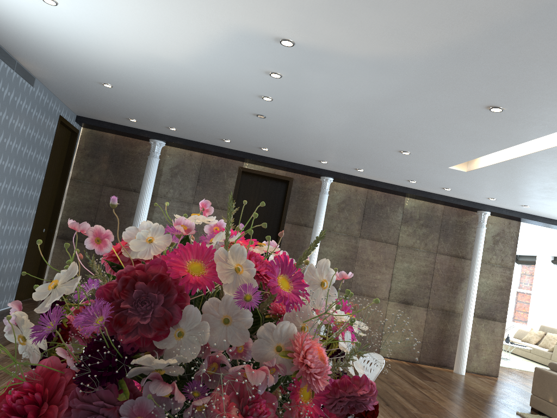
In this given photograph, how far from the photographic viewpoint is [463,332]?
847 centimetres

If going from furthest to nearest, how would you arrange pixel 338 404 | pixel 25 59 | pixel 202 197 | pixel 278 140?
1. pixel 202 197
2. pixel 278 140
3. pixel 25 59
4. pixel 338 404

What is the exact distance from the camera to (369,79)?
159 inches

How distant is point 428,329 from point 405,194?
8.09ft

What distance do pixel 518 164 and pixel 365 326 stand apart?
574cm

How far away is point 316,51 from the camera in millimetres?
3710

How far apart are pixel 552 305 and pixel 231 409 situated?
648 inches

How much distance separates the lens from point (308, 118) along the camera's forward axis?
17.9ft

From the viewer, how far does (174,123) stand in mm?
7017

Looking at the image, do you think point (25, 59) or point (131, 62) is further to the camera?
point (25, 59)

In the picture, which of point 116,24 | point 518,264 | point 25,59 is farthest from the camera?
point 518,264

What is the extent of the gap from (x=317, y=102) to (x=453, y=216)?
508 cm

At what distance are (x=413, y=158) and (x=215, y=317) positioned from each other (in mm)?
6098

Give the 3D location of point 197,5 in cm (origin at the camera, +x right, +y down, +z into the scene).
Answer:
(-56, -141, 334)

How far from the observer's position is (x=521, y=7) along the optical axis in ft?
8.71

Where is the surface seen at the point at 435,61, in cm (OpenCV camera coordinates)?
(114, -106, 348)

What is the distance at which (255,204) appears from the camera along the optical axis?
8678 millimetres

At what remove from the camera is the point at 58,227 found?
7.98m

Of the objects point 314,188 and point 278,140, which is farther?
point 314,188

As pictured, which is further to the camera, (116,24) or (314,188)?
(314,188)

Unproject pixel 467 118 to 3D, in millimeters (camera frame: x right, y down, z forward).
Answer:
(1768, -842, 4511)

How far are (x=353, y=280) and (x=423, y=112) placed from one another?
4.56 metres

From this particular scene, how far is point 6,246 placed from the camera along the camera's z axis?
6.16 metres
